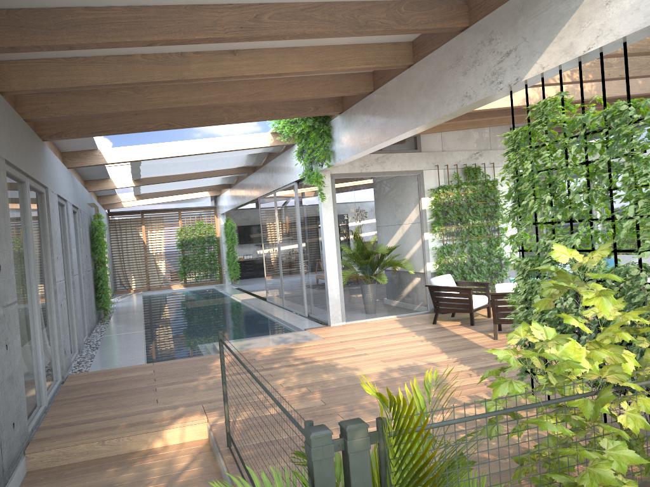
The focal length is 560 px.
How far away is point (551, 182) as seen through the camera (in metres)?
4.37

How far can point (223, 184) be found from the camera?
62.0 ft

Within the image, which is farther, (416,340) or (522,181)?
(416,340)

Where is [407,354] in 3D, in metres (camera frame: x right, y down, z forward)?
(1.05, 1.41, 7.15)

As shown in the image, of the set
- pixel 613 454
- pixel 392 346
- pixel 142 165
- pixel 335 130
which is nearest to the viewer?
pixel 613 454

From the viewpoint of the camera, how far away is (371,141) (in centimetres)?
752

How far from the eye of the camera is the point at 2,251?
4510 mm

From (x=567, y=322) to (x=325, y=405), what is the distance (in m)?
3.40

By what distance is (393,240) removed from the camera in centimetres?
1024

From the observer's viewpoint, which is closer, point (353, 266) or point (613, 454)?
point (613, 454)

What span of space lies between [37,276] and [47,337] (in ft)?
2.65

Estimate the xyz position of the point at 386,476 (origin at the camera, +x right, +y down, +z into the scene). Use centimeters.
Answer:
(22, 85, 204)

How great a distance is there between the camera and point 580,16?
3.92 meters

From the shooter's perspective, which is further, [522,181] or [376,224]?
[376,224]

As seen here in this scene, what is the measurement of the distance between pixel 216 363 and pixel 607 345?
19.4 ft

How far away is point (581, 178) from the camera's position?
4014mm

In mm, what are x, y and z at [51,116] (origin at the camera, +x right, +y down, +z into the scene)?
(-2989, -1392, 6157)

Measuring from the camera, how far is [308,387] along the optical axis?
5.96 meters

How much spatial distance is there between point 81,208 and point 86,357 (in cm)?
371

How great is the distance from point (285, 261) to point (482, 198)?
4436 mm

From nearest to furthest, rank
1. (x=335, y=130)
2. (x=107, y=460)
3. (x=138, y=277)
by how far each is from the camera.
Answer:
(x=107, y=460), (x=335, y=130), (x=138, y=277)

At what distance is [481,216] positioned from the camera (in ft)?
34.7

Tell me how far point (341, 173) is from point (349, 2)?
5.13 m
